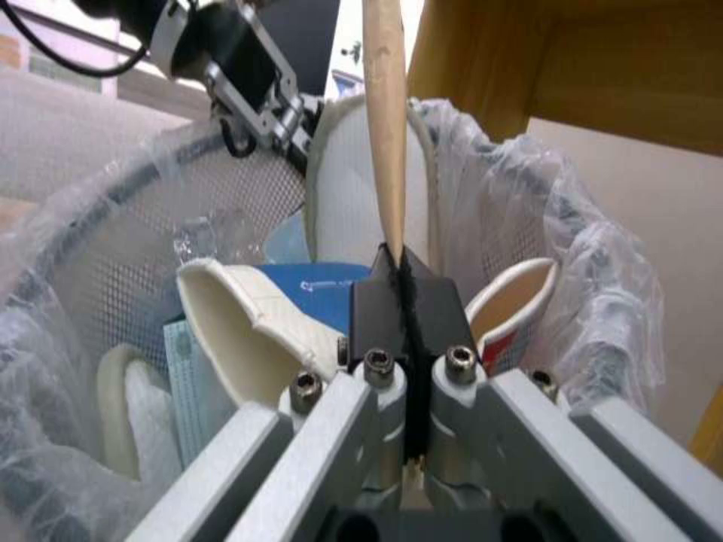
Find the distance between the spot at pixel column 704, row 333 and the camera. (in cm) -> Maybe 85.8 centimetres.
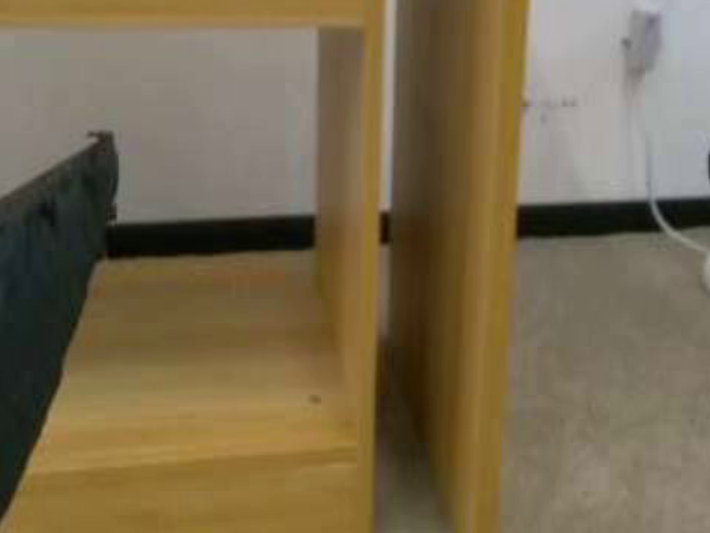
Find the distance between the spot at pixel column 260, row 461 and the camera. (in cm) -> Maybe 71.6 centimetres.
